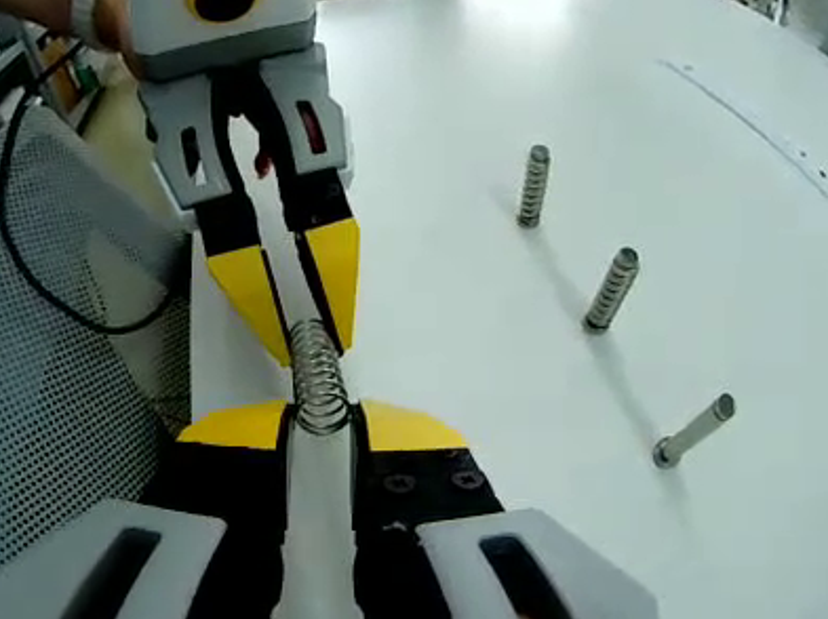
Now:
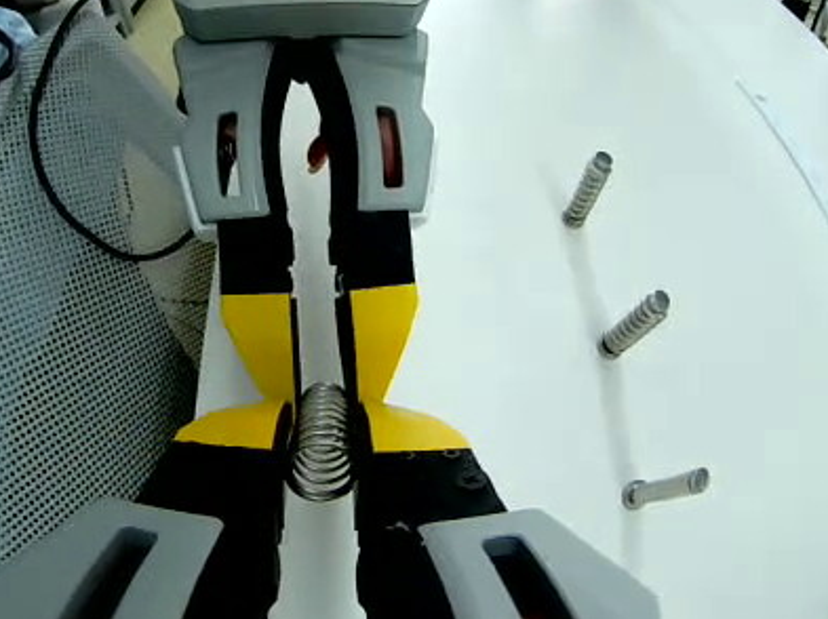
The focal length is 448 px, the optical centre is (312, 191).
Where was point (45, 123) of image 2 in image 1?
[12, 211]
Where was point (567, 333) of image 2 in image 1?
[546, 320]
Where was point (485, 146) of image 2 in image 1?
[427, 174]
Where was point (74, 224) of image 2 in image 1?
[50, 297]
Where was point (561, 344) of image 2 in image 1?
[543, 330]
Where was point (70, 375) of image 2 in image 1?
[62, 451]
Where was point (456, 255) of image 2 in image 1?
[418, 276]
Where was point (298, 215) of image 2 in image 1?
hidden
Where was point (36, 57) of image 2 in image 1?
out of view
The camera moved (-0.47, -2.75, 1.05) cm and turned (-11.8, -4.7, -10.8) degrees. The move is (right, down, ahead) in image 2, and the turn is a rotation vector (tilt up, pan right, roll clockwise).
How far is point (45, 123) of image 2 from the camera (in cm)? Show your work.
In image 1: (12, 211)
Lens distortion: too large to triangulate
Depth ≈ 21.8 cm
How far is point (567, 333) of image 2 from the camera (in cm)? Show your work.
In image 1: (546, 320)
Lens distortion: too large to triangulate
Depth ≈ 21.2 cm
